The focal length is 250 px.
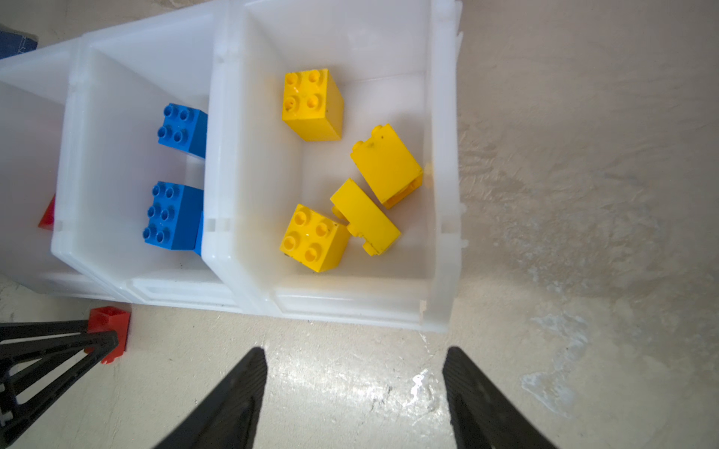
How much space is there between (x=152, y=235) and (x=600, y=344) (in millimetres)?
316

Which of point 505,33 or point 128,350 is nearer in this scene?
point 505,33

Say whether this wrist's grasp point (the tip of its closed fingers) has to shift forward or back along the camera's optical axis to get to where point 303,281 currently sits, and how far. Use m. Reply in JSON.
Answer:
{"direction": "forward", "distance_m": 0.077}

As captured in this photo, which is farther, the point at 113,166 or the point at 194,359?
the point at 194,359

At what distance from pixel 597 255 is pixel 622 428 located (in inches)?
3.75

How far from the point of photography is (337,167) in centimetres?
20.1

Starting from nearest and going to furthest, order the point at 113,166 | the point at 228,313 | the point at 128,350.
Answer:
1. the point at 113,166
2. the point at 228,313
3. the point at 128,350

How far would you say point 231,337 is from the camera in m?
0.218

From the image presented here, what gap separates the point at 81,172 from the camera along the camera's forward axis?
0.165 meters

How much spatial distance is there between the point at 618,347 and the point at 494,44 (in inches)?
7.94

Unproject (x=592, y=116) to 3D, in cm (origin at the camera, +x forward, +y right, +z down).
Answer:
(16.4, 15.4, -6.4)

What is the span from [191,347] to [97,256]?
0.343 ft

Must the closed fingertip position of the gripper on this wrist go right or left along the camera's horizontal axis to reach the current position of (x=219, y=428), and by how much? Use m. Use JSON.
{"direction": "left", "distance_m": 0.033}

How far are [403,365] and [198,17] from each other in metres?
0.249

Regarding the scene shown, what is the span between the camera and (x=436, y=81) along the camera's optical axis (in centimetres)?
11.3

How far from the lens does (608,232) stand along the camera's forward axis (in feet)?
0.516

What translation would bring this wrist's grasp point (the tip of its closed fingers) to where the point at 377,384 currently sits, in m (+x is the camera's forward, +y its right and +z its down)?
(0.091, 0.017, 0.062)

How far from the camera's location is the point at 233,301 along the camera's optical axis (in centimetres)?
17.8

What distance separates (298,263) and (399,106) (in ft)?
0.451

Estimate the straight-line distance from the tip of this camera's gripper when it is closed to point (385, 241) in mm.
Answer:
76

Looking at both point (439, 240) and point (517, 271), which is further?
point (517, 271)

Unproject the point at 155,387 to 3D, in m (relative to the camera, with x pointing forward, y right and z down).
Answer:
(0.233, -0.185, 0.144)

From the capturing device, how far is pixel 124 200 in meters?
0.189

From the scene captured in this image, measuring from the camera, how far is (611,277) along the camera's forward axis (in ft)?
0.510

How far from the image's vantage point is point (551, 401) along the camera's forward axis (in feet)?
0.519

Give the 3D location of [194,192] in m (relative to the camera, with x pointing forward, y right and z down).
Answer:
(0.204, -0.130, -0.021)

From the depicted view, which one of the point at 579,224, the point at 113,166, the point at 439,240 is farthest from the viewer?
the point at 113,166
